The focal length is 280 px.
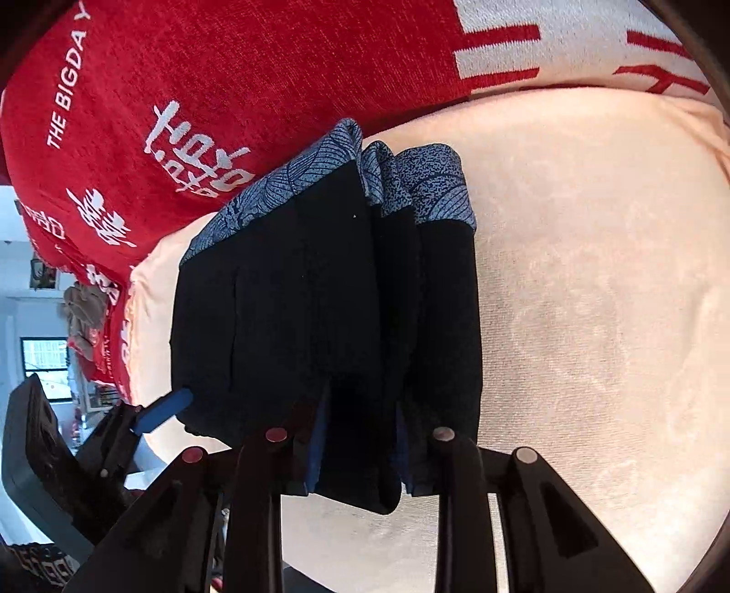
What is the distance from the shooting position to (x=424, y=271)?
11.5 cm

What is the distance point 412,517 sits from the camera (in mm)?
138

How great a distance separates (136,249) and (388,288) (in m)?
0.627

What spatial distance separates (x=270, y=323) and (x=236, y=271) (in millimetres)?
54

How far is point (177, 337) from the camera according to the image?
8.31 inches

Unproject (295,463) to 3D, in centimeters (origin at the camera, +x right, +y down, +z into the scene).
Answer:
(-1.8, 4.2, 6.9)

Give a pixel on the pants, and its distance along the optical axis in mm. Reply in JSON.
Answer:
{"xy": [320, 310], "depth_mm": 127}

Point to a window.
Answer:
[44,361]

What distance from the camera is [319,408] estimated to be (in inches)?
3.66

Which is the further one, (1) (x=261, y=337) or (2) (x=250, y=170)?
(2) (x=250, y=170)

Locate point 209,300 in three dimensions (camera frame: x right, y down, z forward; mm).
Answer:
(-111, -8, 187)

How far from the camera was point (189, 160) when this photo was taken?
22.5cm

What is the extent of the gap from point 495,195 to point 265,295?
144mm

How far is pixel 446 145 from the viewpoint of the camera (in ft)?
0.402

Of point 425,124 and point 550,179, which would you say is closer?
point 550,179

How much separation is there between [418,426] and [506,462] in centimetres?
3.1

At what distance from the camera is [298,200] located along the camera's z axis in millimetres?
143

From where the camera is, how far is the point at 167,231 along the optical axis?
0.396m
